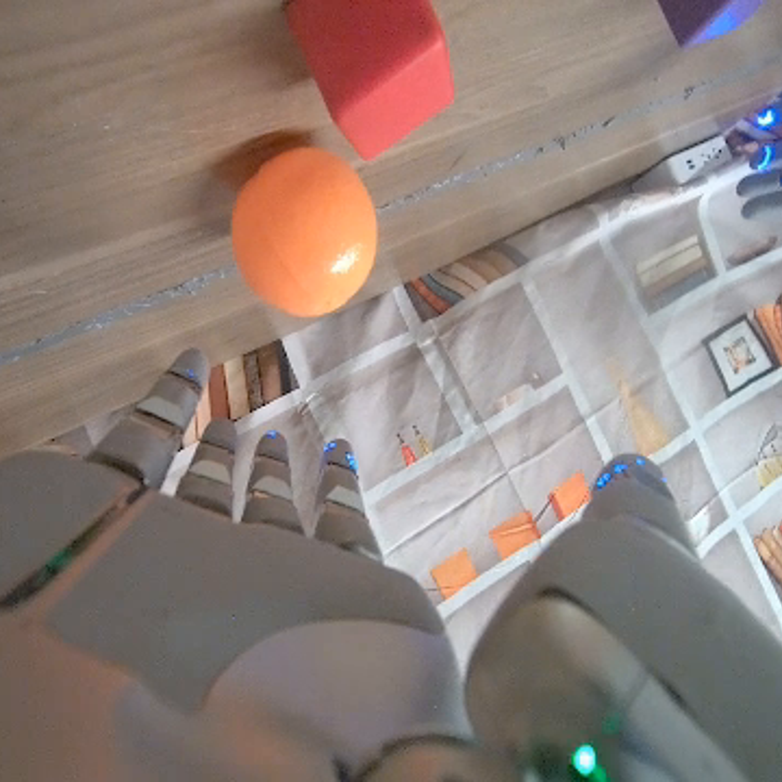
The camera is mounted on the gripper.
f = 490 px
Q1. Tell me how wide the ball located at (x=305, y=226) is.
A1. The breadth of the ball located at (x=305, y=226) is about 0.071 m.

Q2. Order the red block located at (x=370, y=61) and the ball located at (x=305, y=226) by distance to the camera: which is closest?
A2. Comparing how far the red block located at (x=370, y=61) and the ball located at (x=305, y=226) are from the camera, the nearer is the red block.

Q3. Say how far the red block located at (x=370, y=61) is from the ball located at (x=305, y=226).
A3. The Euclidean distance from the red block located at (x=370, y=61) to the ball located at (x=305, y=226) measures 0.073 m.

